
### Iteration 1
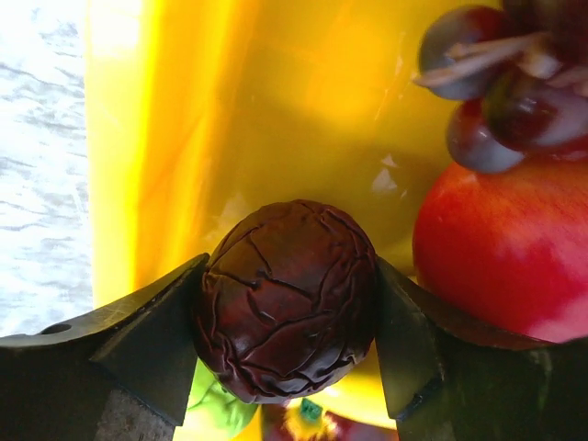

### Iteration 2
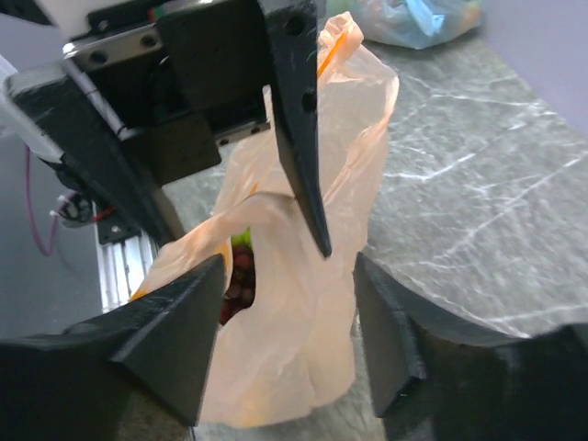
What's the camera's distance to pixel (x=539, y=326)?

0.458 m

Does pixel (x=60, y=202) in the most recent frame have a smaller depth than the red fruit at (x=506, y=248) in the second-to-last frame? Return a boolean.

False

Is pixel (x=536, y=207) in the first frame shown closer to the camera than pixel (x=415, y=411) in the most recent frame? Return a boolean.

False

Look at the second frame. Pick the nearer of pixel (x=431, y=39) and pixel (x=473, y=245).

Pixel (x=473, y=245)

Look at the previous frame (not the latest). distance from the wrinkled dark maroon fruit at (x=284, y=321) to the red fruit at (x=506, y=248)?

0.064 m

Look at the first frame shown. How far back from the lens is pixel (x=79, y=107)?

0.136 m

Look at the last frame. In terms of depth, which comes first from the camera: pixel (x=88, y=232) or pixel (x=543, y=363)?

Pixel (x=543, y=363)

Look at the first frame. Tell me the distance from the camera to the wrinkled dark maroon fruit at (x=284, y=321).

0.105 m

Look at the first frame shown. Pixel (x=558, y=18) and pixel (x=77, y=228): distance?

0.201 m

